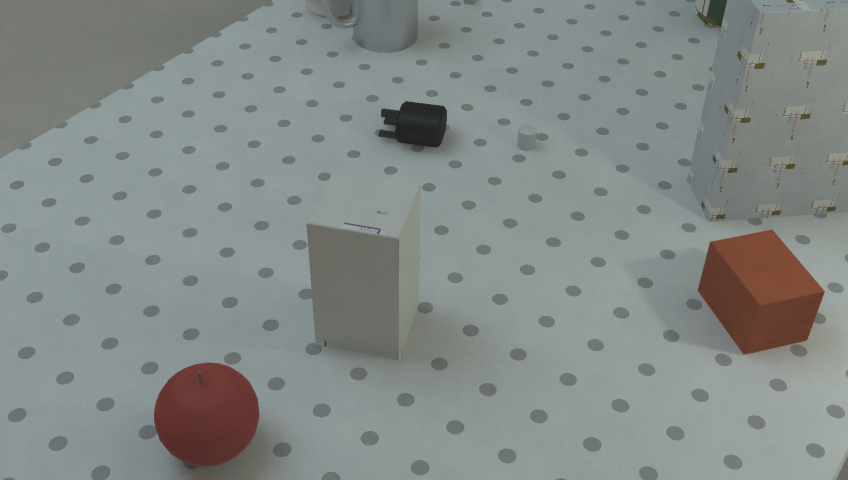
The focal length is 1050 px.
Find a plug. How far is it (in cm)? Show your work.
Location: (416, 124)
Endpoints: (410, 143), (415, 102)
Size in the image = sqrt((415 - 410)^2 + (143 - 102)^2) = 41 px
Physical size ≈ 4.1 cm
Distance from the camera = focal length * physical size / size in the image = 1050 * 4.1 / 41 = 105.0 cm
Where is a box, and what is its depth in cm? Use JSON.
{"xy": [365, 263], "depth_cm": 75.9}
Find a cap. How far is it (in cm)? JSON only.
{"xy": [527, 137], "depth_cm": 102.1}
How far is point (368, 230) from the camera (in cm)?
74.2
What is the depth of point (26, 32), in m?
2.978
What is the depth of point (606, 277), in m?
0.895
